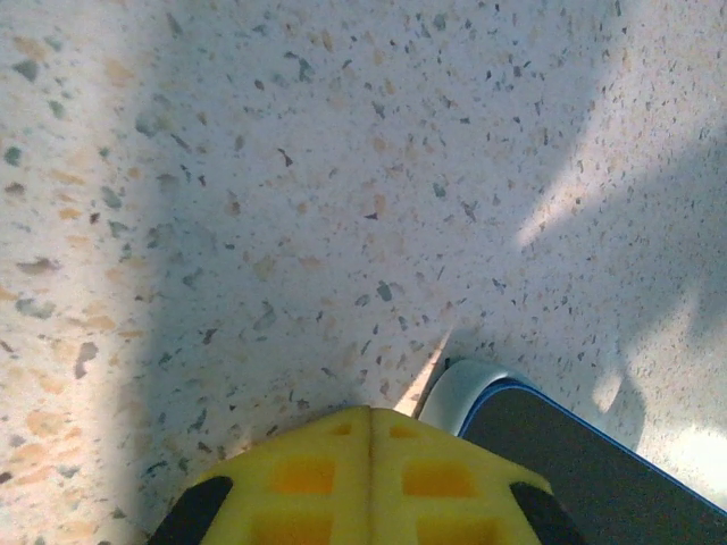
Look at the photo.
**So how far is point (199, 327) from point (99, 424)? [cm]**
1.9 centimetres.

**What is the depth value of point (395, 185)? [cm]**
9.1 centimetres.

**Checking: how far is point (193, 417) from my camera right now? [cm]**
7.1 centimetres.

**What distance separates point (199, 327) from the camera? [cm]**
7.0 centimetres.

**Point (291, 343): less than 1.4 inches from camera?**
No.

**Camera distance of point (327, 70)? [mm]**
78 millimetres.

